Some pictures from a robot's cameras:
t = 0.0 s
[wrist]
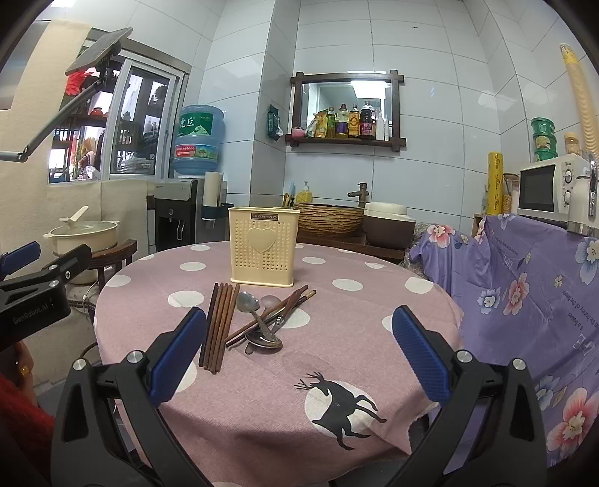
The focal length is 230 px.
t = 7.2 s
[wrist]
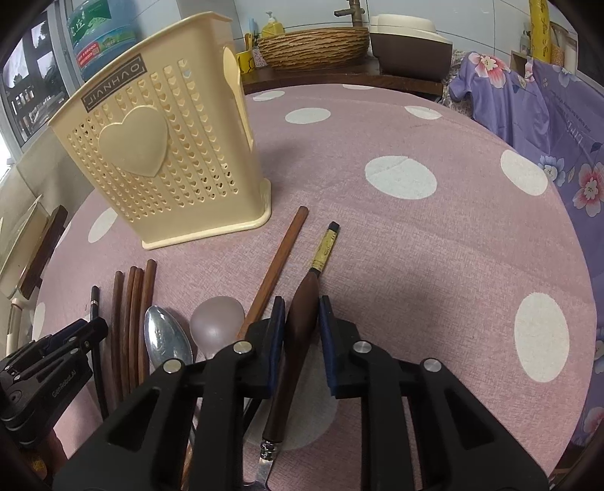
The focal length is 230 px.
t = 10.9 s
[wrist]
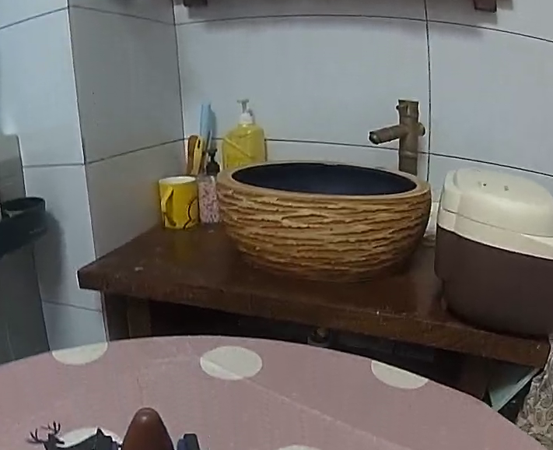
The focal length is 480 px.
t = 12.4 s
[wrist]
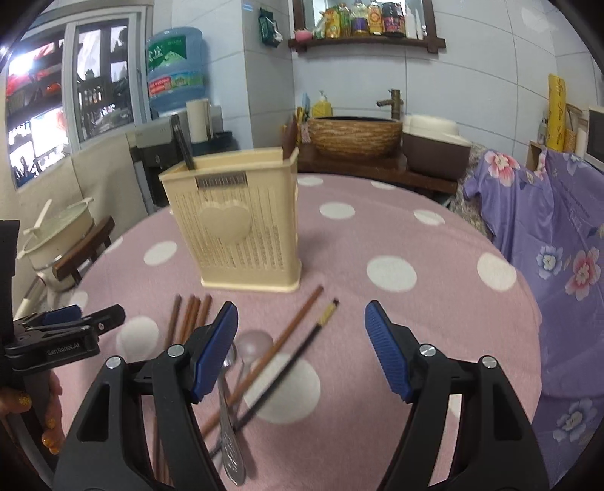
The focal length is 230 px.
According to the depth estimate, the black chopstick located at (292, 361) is 19.9 cm from the camera.
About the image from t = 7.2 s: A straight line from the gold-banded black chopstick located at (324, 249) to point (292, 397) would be 9.5 cm long.
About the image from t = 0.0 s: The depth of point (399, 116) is 117.5 cm.
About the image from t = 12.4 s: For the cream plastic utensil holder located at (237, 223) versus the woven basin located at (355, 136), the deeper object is the woven basin.
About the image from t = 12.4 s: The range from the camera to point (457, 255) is 30.9 cm.
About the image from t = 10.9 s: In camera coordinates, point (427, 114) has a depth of 102.9 cm.
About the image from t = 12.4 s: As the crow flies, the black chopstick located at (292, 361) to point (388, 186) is 50.2 cm.
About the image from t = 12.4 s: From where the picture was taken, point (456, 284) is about 26.0 cm away.
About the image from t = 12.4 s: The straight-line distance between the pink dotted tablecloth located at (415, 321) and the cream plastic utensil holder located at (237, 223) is 21.8 cm.
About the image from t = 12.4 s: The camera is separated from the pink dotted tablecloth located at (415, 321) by 22.4 cm.
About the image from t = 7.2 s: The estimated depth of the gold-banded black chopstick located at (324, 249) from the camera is 15.4 cm.
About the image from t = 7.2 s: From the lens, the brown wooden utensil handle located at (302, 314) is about 11.1 cm away.
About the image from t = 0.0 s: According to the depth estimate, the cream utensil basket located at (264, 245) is 45.6 cm from the camera.
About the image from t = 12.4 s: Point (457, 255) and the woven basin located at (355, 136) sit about 55.1 cm from each other.
